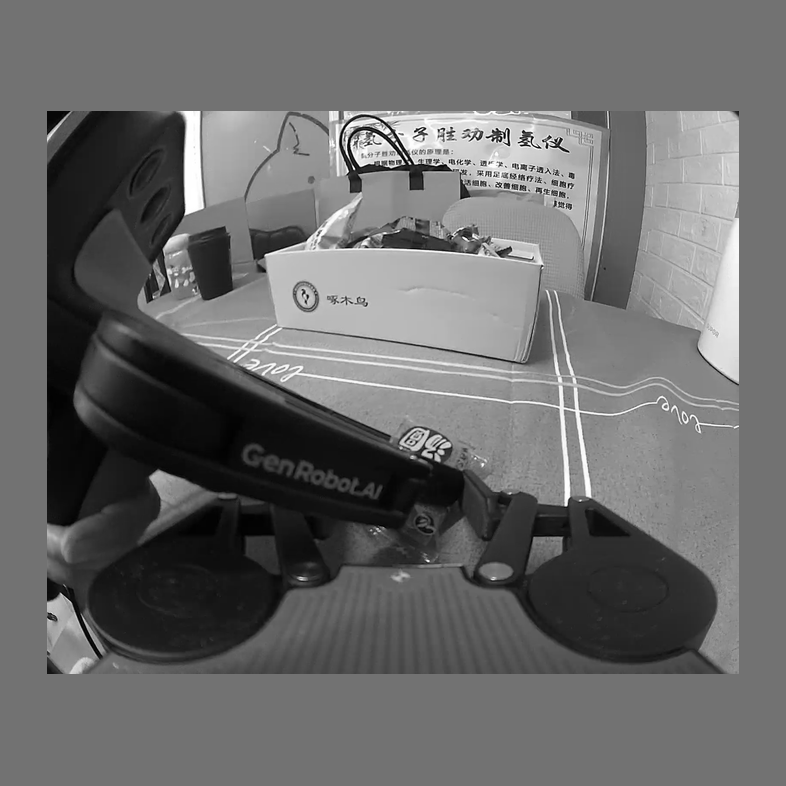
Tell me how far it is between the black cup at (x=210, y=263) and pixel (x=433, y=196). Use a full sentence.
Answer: The distance separating the black cup at (x=210, y=263) and pixel (x=433, y=196) is roughly 611mm.
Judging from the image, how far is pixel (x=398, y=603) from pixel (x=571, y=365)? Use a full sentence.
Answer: The straight-line distance between pixel (x=398, y=603) and pixel (x=571, y=365) is 287mm.
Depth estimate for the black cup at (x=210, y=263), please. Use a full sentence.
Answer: The depth of the black cup at (x=210, y=263) is 455mm.
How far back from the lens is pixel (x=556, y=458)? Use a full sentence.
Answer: Pixel (x=556, y=458) has a depth from the camera of 186mm.
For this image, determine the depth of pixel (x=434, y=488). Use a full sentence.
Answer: Measured from the camera, pixel (x=434, y=488) is 130mm away.
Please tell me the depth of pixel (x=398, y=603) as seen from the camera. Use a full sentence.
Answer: Pixel (x=398, y=603) appears at a camera distance of 48mm.
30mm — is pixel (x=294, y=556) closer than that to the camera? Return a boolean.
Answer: False
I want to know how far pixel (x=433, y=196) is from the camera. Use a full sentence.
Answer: Pixel (x=433, y=196) has a depth from the camera of 764mm.
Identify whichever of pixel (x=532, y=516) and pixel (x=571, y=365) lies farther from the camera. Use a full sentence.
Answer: Comparing how far pixel (x=532, y=516) and pixel (x=571, y=365) are from the camera, the farther is pixel (x=571, y=365).
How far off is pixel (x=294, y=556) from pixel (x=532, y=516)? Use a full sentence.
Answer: The real-world distance between pixel (x=532, y=516) and pixel (x=294, y=556) is approximately 63mm.
